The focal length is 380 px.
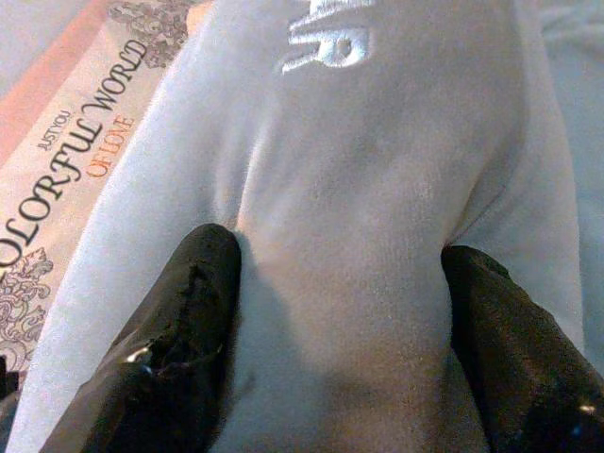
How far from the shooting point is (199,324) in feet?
0.218

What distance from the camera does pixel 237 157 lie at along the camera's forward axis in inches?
4.26

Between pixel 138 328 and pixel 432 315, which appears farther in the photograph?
pixel 432 315

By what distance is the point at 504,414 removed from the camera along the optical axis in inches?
2.68

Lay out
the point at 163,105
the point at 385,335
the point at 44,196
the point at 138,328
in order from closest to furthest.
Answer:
the point at 138,328
the point at 385,335
the point at 163,105
the point at 44,196

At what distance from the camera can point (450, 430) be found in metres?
0.072

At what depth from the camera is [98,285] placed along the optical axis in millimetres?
102

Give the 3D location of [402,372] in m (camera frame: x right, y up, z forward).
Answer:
(0.021, -0.031, 0.079)

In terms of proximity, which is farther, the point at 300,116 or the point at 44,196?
the point at 44,196

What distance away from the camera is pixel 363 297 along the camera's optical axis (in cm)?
8.5

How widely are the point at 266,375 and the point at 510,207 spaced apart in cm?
8.0

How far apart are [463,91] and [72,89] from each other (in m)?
1.053

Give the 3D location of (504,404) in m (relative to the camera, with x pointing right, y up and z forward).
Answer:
(0.038, -0.034, 0.071)

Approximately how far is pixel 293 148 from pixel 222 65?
0.149ft

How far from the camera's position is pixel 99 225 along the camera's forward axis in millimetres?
110

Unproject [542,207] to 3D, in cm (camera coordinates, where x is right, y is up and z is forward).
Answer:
(7.2, 0.5, 11.3)

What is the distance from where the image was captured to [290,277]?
0.086m

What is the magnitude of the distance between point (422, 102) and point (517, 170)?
0.116 feet

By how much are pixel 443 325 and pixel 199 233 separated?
0.058 meters

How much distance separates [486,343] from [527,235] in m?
0.050

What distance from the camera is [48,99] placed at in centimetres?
90.1

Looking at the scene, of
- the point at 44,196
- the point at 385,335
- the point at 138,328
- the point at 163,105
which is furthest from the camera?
the point at 44,196
